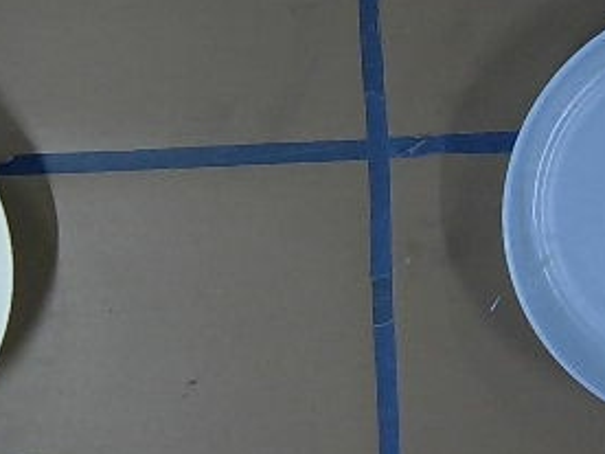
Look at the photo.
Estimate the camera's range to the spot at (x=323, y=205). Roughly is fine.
49 centimetres.
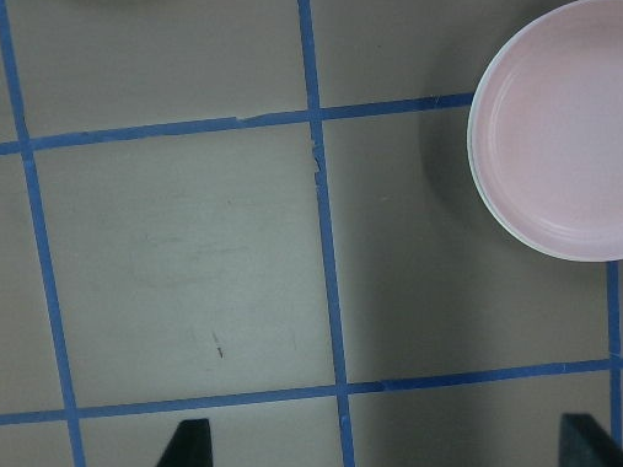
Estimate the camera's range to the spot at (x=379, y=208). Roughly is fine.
48 centimetres.
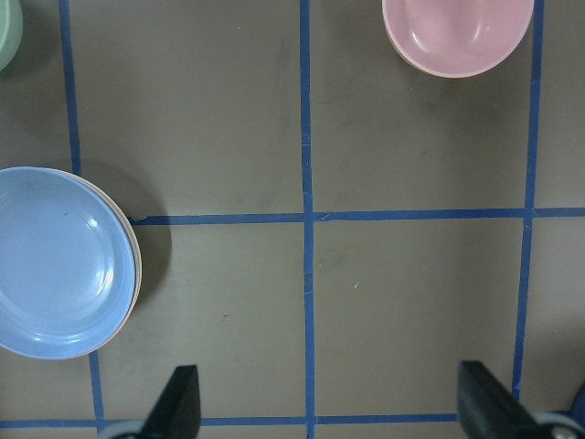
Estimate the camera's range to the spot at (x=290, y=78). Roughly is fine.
44 centimetres.
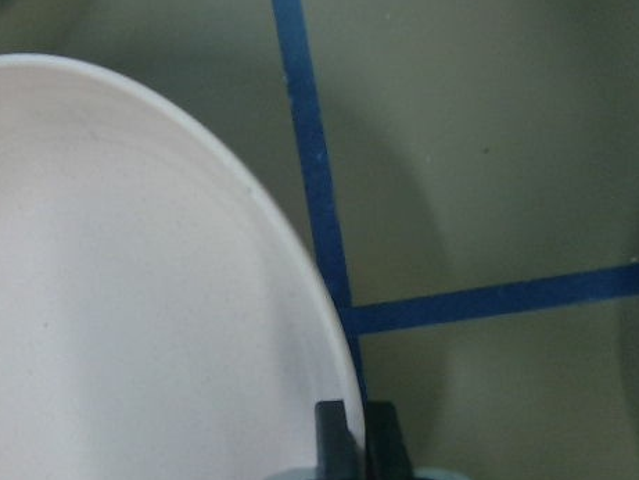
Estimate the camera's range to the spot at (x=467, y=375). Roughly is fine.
23 centimetres.
